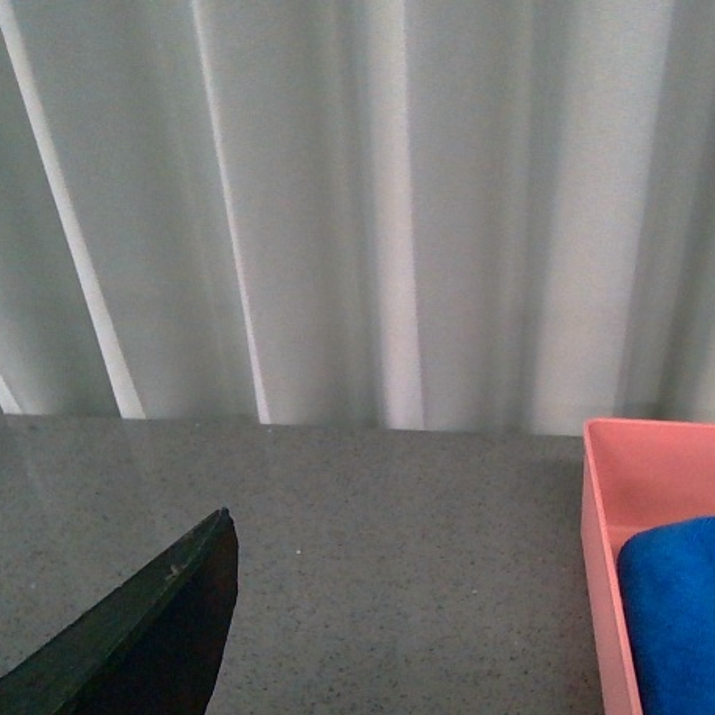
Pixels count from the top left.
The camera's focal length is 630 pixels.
### Determine the left-right offset of the towel @ (698, 634) from the fingertips. Tell me briefly.
It's 13.5 cm to the right.

### What's the forward offset of the towel @ (698, 634) from the fingertips along the tool axis? Tell me briefly.
14.5 cm or so.

### by how far is the towel @ (698, 634) above or below the gripper axis in the wrist cam image
Tell me briefly.
21.4 cm down in the tool frame.

